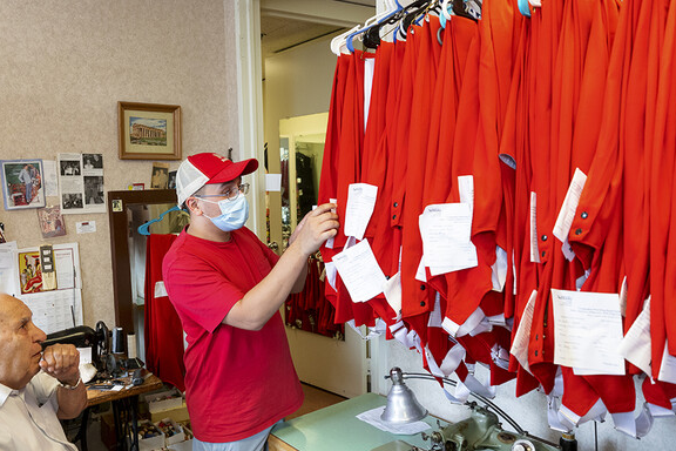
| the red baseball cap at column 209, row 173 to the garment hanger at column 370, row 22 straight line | 61 cm. |
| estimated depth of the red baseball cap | 197 cm. |
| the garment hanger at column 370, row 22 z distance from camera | 152 cm. |
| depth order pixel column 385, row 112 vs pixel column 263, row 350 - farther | Pixel column 263, row 350. |
